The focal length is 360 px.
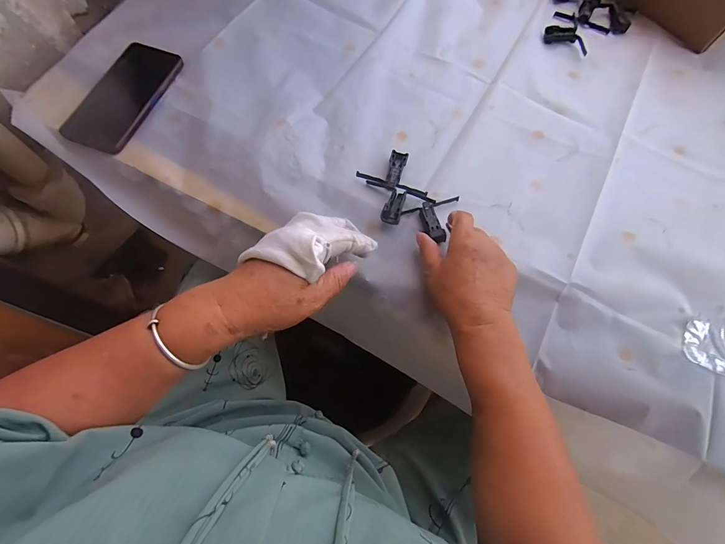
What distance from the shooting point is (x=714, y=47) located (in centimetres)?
52.0

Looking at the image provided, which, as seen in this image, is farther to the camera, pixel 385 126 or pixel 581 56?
pixel 581 56

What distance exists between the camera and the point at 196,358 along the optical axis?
0.26 meters

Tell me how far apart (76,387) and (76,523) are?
96mm

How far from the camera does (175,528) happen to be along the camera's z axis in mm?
189

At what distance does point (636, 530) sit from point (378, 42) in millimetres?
1077

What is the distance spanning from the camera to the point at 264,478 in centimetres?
23.8

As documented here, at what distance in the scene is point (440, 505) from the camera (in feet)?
1.29

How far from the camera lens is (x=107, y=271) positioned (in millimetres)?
837

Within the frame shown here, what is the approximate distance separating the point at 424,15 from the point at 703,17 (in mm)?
391

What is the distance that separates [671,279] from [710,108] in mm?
281

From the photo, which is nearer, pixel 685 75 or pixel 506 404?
pixel 506 404

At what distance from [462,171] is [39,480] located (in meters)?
0.45

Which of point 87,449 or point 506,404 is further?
point 506,404

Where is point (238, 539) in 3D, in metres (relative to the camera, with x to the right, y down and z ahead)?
(-0.067, 0.144, 0.191)

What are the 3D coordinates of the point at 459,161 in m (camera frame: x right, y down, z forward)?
(0.120, -0.137, 0.440)

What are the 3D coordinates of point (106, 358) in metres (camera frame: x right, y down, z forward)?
(-0.178, 0.060, 0.248)

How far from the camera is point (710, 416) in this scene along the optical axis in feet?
1.08

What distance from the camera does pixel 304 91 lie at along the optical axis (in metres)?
0.47

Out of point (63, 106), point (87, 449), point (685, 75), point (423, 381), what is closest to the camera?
point (87, 449)

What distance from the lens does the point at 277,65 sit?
48.4cm

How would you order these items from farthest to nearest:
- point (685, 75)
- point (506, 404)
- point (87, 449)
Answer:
point (685, 75) → point (506, 404) → point (87, 449)

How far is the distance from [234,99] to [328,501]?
0.45 m
